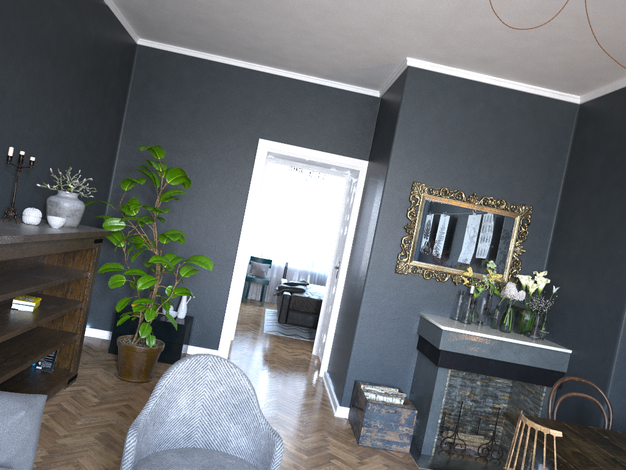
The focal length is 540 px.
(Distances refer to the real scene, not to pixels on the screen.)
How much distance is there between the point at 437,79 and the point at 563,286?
6.40 feet

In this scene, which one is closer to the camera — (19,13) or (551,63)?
(19,13)

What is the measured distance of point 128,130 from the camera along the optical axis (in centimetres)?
541

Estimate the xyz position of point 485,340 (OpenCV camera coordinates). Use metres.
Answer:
(1.26, 0.71, 3.96)

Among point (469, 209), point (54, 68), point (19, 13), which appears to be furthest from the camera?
point (469, 209)

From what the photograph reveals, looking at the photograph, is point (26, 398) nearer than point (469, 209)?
Yes

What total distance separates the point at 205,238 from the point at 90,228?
1648 mm

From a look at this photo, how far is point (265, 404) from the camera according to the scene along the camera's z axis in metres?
4.44

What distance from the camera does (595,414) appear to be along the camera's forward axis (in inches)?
142

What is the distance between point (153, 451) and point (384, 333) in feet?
8.35

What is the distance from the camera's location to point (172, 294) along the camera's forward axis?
441 centimetres

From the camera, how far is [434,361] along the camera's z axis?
404 centimetres

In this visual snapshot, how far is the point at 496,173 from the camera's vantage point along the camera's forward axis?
14.9 feet

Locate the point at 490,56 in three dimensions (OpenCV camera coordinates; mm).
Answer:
(1327, -1396, 4049)

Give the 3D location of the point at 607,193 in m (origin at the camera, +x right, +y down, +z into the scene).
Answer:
(2.14, -0.37, 3.94)

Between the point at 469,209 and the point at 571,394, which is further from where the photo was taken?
the point at 469,209

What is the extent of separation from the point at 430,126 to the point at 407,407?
2.24 meters

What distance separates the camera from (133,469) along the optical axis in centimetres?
214

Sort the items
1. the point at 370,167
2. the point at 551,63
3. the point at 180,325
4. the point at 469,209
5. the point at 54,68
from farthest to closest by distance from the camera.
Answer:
the point at 370,167, the point at 180,325, the point at 469,209, the point at 551,63, the point at 54,68

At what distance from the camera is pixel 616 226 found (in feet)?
12.4

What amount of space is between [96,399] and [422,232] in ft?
9.15

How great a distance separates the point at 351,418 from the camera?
4.33 meters

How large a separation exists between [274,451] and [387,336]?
2373mm
